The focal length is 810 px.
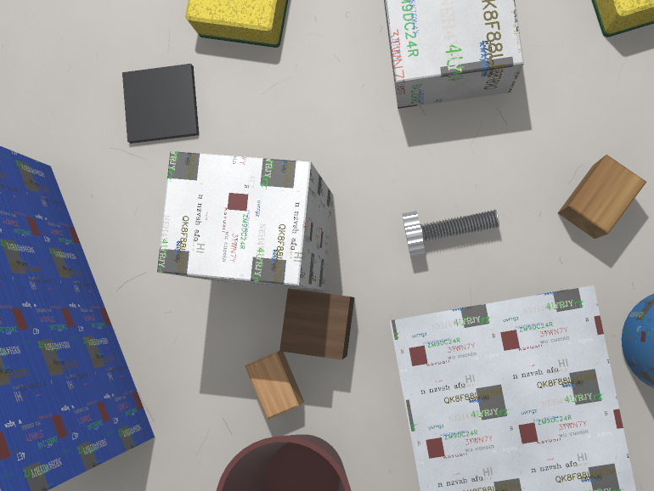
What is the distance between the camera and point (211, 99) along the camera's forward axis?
0.545 meters

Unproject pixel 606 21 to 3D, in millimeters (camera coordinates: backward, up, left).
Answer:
(-508, 141, -175)

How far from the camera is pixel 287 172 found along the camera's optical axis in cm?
41.2

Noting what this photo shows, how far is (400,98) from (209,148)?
133 mm

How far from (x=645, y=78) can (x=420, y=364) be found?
0.233 m

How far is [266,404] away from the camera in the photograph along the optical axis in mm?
499

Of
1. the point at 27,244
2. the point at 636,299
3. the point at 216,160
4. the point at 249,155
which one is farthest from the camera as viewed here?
the point at 249,155

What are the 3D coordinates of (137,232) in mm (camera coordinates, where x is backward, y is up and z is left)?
(-544, 9, 128)

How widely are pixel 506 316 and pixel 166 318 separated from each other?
0.222 meters

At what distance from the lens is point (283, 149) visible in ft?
1.764

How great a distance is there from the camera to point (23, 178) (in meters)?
0.498

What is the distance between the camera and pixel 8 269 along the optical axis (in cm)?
42.7

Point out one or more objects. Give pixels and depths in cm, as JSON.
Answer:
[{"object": "box", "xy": [245, 221], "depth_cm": 41.2}, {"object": "block", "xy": [274, 384], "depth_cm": 50.0}, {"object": "tile", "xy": [160, 104], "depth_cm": 54.2}, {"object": "bolt", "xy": [443, 228], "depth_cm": 50.5}]

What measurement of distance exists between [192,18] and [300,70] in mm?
78

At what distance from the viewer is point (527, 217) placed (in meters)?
0.518

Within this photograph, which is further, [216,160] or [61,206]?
[61,206]

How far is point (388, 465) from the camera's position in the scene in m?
0.514

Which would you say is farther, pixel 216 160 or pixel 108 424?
pixel 108 424
